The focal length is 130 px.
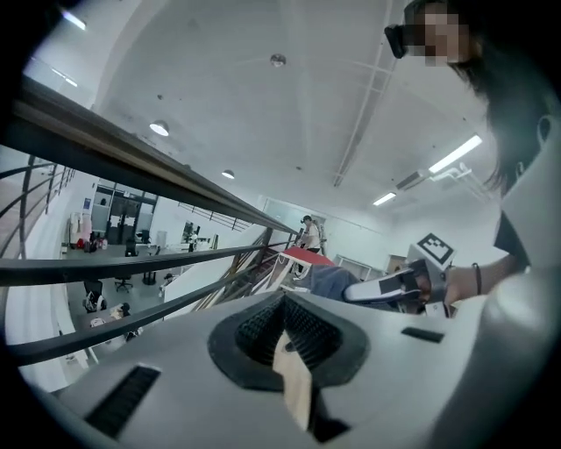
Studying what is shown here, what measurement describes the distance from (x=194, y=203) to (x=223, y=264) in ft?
11.637

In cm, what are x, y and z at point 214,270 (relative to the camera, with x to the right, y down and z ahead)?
(-175.8, 116.0, 302.0)

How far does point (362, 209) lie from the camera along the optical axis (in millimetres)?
5630

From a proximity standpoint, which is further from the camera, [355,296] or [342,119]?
[342,119]

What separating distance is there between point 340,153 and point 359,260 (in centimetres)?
452.6

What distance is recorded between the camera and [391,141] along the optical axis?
7.833 feet

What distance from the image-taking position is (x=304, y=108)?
253.6cm

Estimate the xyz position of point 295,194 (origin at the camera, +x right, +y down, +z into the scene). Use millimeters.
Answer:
(559, -1434, 6095)

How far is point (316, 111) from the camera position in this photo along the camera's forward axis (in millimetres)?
2545

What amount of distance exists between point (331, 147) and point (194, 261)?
4402 millimetres

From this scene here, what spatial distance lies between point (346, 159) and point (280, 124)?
2.305 metres

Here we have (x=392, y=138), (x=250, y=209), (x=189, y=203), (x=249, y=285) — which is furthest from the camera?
(x=392, y=138)

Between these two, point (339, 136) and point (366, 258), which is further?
point (366, 258)

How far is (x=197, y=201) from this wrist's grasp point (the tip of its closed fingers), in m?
0.389

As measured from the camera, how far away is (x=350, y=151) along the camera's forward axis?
3365 mm

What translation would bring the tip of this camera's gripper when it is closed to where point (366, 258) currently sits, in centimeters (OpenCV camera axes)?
(374.8, 147.0, 522.9)

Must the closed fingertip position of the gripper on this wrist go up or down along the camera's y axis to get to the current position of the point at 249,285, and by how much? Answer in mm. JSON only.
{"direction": "down", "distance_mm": 487}

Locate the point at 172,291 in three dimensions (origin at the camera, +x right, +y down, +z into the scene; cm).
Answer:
(-207.8, 124.7, 187.1)

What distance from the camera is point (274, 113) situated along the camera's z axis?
2915 millimetres

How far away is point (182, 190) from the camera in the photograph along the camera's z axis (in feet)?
0.968

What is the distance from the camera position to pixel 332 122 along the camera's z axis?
8.808 feet

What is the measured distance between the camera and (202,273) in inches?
102.04

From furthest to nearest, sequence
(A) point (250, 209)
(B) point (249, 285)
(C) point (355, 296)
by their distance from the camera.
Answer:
(B) point (249, 285) > (A) point (250, 209) > (C) point (355, 296)

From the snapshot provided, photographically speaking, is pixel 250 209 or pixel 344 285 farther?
pixel 250 209

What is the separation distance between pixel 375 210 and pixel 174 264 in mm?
7048

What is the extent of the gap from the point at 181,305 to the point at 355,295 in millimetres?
596

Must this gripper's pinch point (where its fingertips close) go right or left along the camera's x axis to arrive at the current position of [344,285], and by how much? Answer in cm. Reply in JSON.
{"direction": "right", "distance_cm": 8.5}
